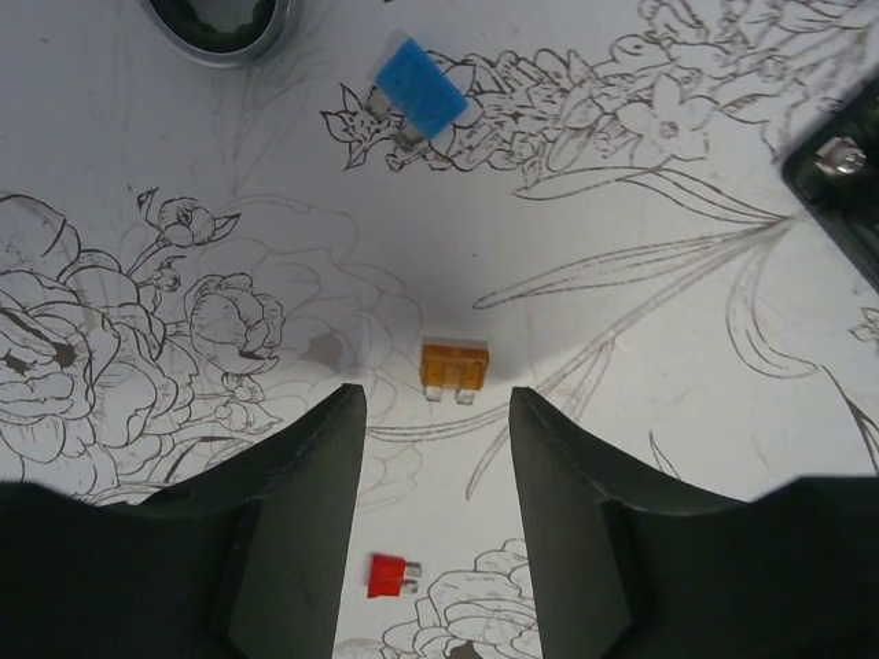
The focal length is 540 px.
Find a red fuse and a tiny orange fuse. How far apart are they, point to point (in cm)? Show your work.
Red fuse: pixel (392, 575), depth: about 20.1 cm
Tiny orange fuse: pixel (453, 364), depth: about 15.5 cm
Gap across the image: about 8.5 cm
Depth gap = 20.1 - 15.5 = 4.6 cm
Distance = sqrt(gap across the image^2 + depth gap^2) = sqrt(8.5^2 + 4.6^2) = 9.7 cm
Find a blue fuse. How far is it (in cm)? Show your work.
Location: (414, 83)
Edge pixels: (392, 58), (448, 124)
Span in pixels = sqrt((448 - 392)^2 + (124 - 58)^2) = 87 px
Actual span: about 1.9 cm
Depth = focal length * actual span / span in pixels = 540 * 1.9 / 87 = 11.8 cm
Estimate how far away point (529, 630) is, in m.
0.220
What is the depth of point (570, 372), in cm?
16.0
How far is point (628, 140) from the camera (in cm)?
12.9
